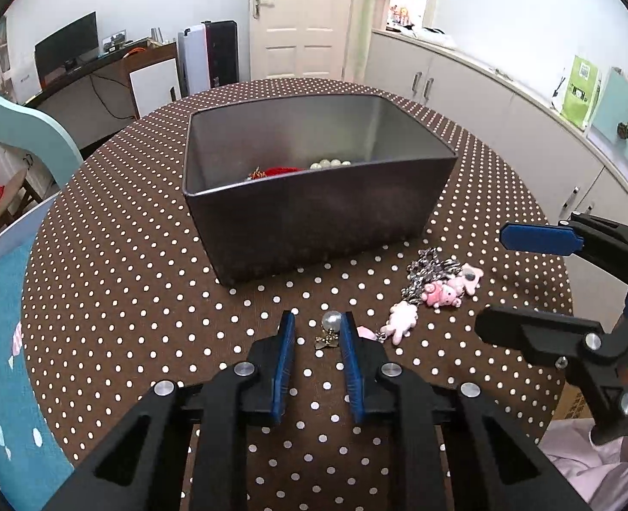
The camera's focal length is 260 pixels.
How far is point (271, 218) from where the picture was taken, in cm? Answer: 11.6
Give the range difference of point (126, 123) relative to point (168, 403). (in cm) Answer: 141.7
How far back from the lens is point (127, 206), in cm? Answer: 18.0
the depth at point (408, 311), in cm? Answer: 13.5
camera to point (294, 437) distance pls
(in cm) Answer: 10.0
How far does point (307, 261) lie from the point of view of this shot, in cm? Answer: 15.4
